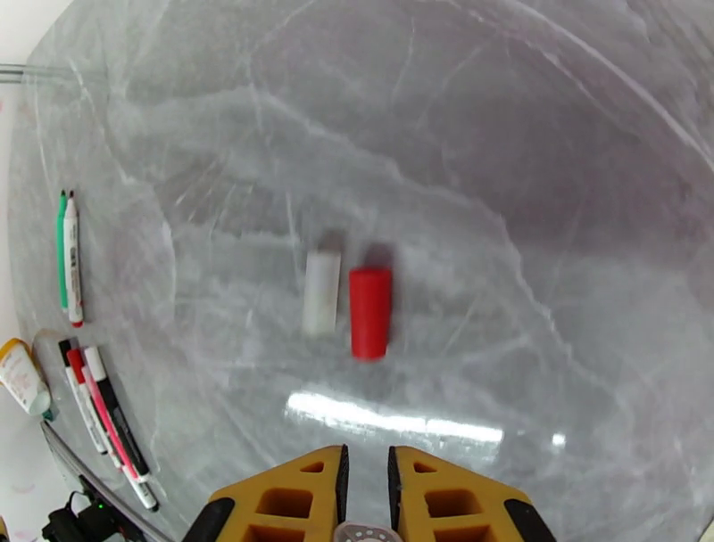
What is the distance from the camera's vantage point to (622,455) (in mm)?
135

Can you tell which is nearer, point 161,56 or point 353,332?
point 353,332

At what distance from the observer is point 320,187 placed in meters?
0.171

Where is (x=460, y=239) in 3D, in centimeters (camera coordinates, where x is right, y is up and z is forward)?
(3.8, 1.4, 15.2)

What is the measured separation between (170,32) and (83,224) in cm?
18.6

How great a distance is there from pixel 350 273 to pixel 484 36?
4.70 inches

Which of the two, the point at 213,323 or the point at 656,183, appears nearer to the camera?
the point at 656,183

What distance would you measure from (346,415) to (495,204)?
0.414 feet

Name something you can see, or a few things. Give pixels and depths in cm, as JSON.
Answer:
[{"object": "red pen cap", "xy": [370, 313], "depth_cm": 15.7}, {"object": "white pen cap", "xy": [322, 292], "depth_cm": 16.8}]

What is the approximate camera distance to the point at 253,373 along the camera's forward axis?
206 mm

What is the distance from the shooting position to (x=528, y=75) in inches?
5.05

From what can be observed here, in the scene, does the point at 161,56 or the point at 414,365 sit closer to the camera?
the point at 414,365

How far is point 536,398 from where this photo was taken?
0.490 feet

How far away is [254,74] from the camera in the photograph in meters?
0.174

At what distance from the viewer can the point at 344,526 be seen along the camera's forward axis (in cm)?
6.1

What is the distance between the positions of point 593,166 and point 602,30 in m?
0.066

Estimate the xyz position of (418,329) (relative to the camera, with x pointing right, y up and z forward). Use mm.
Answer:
(23, -24, 165)

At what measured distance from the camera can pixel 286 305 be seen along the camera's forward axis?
188mm
